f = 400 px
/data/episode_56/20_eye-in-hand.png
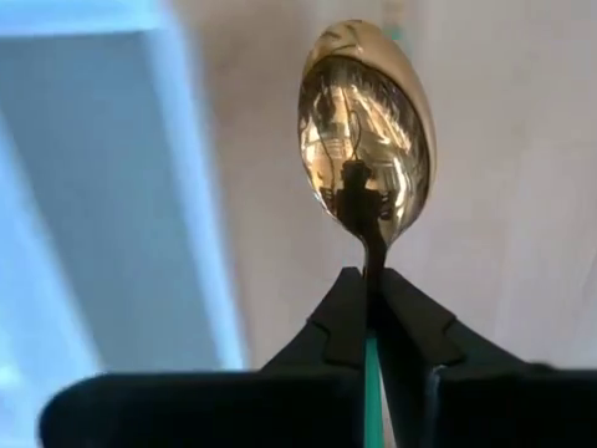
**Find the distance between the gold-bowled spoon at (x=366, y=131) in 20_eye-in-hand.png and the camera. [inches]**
3.6 in

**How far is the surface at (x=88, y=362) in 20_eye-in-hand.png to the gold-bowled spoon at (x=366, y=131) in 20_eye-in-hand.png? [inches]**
10.3 in

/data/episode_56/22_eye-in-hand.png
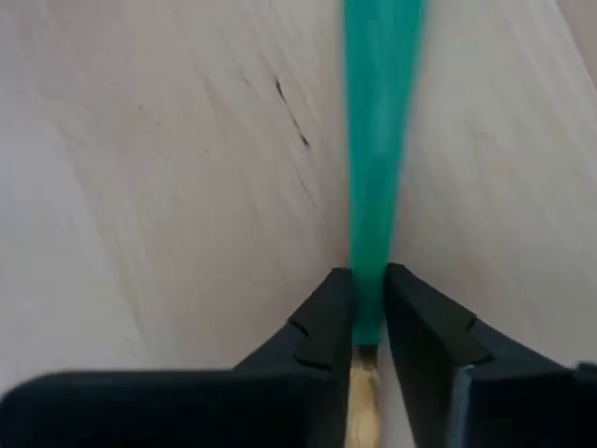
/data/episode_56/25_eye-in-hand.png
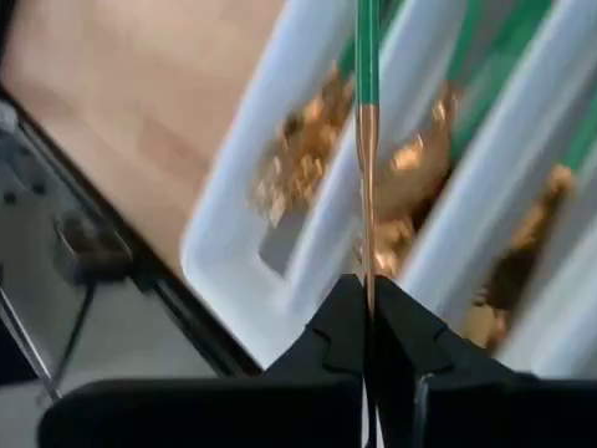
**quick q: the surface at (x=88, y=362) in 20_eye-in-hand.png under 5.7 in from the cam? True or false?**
false

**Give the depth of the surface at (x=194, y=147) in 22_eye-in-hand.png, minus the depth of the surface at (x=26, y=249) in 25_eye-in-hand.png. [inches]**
-17.0 in

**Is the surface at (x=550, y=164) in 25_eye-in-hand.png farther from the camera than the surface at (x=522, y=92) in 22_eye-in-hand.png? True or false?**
true

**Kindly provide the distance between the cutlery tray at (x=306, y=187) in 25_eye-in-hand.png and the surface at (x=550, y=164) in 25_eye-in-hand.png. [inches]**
4.7 in

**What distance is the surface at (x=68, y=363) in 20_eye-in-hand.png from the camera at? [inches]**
10.3 in

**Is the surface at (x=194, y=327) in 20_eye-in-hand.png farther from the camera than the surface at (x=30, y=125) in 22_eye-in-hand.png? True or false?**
true

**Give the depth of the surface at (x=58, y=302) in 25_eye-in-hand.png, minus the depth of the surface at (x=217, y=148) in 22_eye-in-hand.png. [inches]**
14.7 in

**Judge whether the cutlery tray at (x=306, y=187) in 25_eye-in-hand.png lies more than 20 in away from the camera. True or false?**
false

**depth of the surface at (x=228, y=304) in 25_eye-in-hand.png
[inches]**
9.1 in

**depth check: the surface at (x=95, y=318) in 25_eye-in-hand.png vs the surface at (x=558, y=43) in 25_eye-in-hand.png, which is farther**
the surface at (x=95, y=318) in 25_eye-in-hand.png

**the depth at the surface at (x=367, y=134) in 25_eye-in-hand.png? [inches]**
4.1 in

